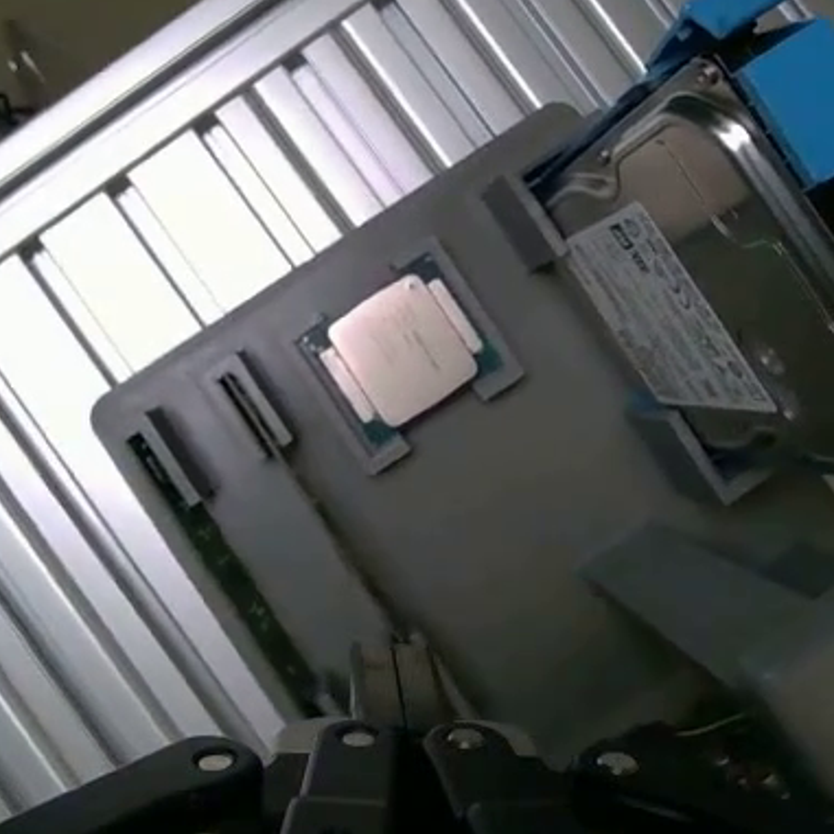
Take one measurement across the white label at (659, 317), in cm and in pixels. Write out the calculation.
True span ≈ 6.2 cm
Edge pixels: (597, 223), (721, 409)
Apparent span = √((721 - 597)² + (409 - 223)²) = 224 px
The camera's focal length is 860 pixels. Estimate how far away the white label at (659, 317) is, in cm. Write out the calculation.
Distance from the camera = focal length × true span / apparent span = 860 × 6.2 / 224 = 23.8 cm
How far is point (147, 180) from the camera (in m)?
0.32
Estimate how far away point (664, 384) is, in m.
0.27
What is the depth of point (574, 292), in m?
0.30
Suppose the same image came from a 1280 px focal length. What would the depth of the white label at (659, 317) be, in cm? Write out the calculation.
Distance from the camera = focal length × true span / apparent span = 1280 × 6.2 / 224 = 35.4 cm
